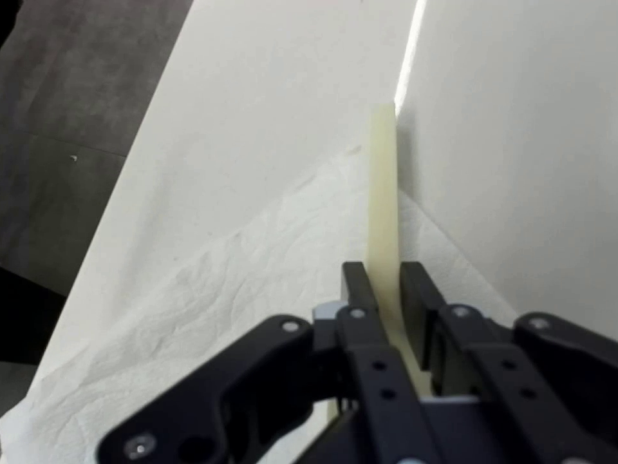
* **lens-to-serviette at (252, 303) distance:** 18.5 centimetres
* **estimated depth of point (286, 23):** 23.1 centimetres
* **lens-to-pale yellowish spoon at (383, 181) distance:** 19.8 centimetres
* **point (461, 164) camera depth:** 21.3 centimetres
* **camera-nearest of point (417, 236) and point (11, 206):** point (417, 236)
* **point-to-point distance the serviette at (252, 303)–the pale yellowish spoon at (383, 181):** 7.4 centimetres
